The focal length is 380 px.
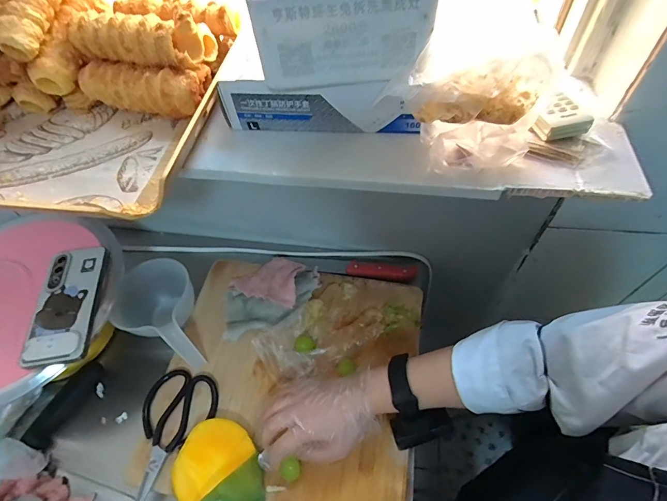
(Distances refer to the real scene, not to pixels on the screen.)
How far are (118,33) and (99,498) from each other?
0.55 meters

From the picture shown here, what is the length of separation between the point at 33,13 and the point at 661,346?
0.63 meters

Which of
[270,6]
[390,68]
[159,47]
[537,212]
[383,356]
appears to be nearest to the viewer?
[270,6]

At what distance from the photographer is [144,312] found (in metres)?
0.61

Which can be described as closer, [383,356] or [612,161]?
[612,161]

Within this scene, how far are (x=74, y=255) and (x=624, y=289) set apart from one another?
2.787 feet

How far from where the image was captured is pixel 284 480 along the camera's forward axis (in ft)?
1.52

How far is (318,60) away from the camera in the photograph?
33.2cm

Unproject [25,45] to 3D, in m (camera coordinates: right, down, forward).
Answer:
(-0.314, -0.208, 0.384)

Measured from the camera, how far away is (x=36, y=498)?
0.47 metres

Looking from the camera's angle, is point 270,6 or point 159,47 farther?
point 159,47

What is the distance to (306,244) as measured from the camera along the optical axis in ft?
2.21

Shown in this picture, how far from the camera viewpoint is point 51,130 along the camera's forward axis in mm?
439

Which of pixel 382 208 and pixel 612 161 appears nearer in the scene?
pixel 612 161

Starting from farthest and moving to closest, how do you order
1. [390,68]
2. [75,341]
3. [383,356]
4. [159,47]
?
1. [383,356]
2. [75,341]
3. [159,47]
4. [390,68]

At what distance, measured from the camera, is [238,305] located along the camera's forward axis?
0.59 meters

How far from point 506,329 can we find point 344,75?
29.8cm

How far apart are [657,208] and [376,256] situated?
38.2 cm

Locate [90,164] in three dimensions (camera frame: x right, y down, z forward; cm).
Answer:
(-25.9, -9.1, 40.2)

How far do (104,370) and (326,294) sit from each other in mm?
361

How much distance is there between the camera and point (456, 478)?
113.3 cm

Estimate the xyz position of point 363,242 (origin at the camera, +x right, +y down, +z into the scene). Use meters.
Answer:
(0.051, -0.014, 0.642)

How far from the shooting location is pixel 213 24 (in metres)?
0.44
